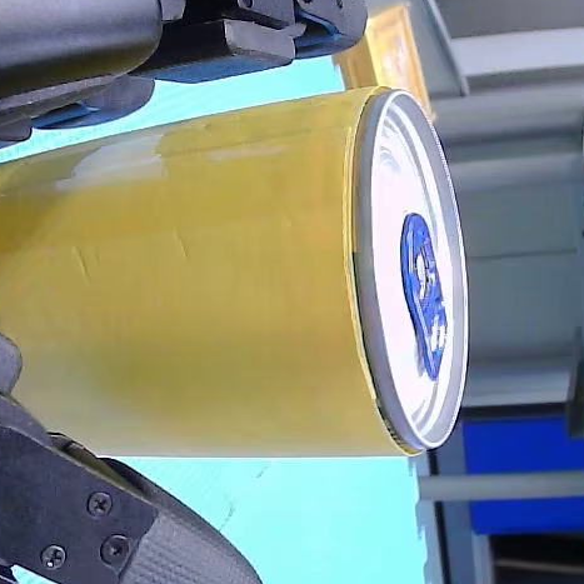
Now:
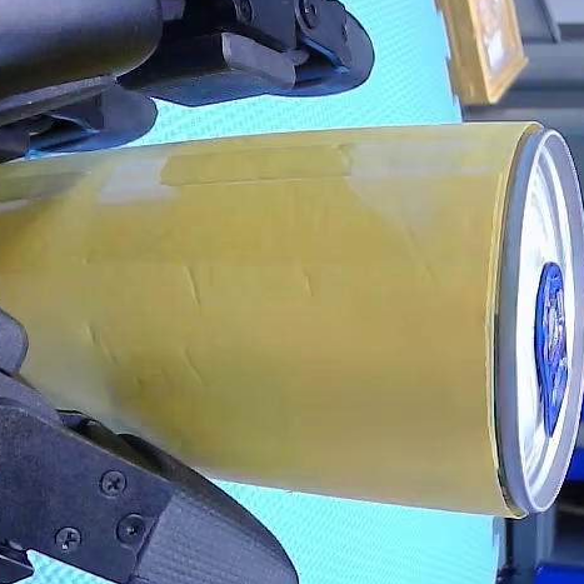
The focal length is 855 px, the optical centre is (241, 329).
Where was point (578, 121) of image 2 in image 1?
[491, 172]
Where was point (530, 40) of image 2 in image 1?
[438, 96]
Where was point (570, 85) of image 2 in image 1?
[481, 138]
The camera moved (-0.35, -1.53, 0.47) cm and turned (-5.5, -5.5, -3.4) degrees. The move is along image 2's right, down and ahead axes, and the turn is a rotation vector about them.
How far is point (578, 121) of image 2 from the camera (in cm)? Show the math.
Match in image 1: (491, 172)
Lens distortion: too large to triangulate
Depth ≈ 144.3 cm
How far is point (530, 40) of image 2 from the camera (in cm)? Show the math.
Match in image 1: (438, 96)
Lens distortion: too large to triangulate
Depth ≈ 215.3 cm
